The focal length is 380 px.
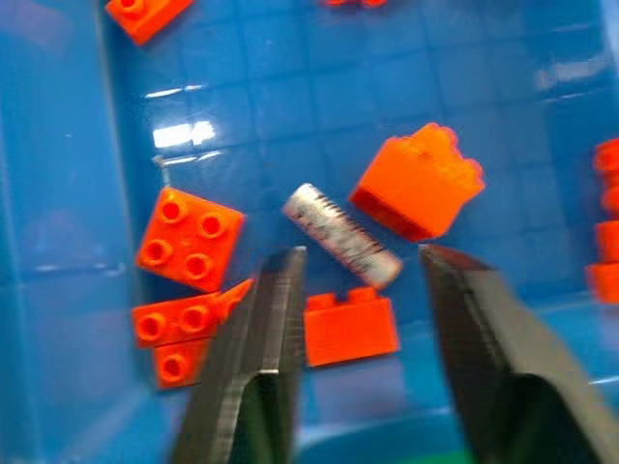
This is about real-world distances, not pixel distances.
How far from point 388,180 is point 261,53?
0.081 m

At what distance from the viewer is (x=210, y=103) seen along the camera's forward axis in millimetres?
158

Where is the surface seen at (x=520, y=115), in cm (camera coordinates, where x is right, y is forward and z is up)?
(9.2, 16.2, 5.0)

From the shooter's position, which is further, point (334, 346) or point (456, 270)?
point (334, 346)

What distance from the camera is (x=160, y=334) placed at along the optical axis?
131 millimetres

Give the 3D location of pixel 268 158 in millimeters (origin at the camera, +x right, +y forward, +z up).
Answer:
(-15, 157, 30)

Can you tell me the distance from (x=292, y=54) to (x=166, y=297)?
0.367 ft

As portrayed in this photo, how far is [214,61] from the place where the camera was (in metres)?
0.159

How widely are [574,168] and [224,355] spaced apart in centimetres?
16.6

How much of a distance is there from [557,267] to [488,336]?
11.7 cm

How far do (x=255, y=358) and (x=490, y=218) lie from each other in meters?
0.130

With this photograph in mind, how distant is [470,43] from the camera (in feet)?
0.539

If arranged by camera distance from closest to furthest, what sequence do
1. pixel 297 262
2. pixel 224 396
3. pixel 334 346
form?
1. pixel 224 396
2. pixel 297 262
3. pixel 334 346

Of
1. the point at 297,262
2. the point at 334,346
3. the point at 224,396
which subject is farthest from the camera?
the point at 334,346

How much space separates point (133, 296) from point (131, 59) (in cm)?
9.8

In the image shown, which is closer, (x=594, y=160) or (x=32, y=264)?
(x=32, y=264)

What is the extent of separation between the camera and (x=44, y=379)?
91mm

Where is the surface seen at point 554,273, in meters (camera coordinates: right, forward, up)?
(0.102, 0.155, -0.017)

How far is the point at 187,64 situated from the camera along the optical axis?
159mm

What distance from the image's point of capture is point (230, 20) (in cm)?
16.1

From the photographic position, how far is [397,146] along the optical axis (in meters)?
0.128

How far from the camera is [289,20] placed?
16.1cm
